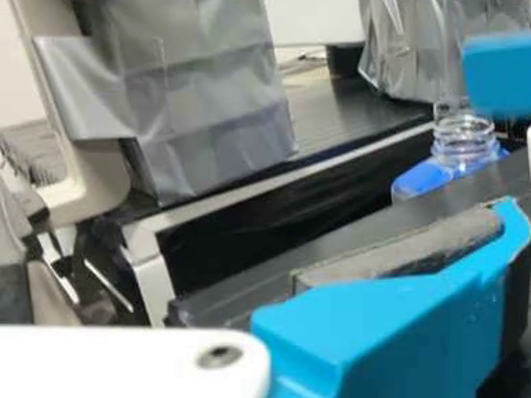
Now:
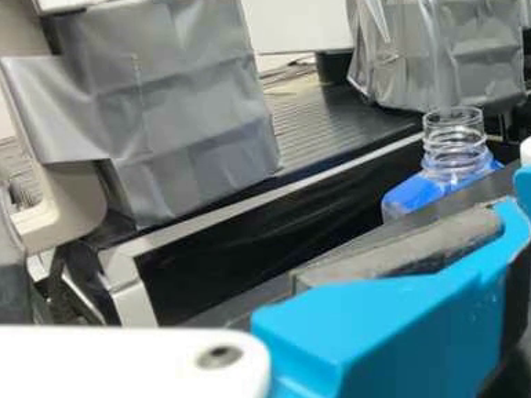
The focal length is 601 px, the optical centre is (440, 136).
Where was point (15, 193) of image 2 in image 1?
[35, 174]
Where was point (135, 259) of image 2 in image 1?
[157, 234]
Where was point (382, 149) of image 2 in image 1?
[394, 137]
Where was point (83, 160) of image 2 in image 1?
[110, 138]
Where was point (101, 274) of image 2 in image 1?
[124, 248]
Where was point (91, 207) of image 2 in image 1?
[116, 183]
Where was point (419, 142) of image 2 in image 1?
[429, 131]
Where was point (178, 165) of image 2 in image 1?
[199, 146]
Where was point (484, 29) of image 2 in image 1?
[493, 24]
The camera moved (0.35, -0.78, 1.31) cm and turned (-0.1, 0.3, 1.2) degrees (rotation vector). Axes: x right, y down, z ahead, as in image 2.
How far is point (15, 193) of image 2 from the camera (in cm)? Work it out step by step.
Same point in image 1: (35, 174)
Lens distortion: too large to triangulate
Depth ~ 46.8 cm
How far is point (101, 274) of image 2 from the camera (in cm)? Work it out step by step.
Same point in image 1: (124, 248)
Lens distortion: small
With the camera's turn undone = (124, 248) rotated by (0.1, -0.3, -1.2) degrees = (122, 254)
Disparity in x = 122 - 101 = 21 px
Pixels from centre = 122 - 440 = -318 px
Depth = (focal length * move right - pixels from centre * move ahead) / disparity = (601 * 0.35 - (-318) * 1.31) / 21 = (210.35 - (-416.58)) / 21 = 626.93 / 21 = 29.9 cm
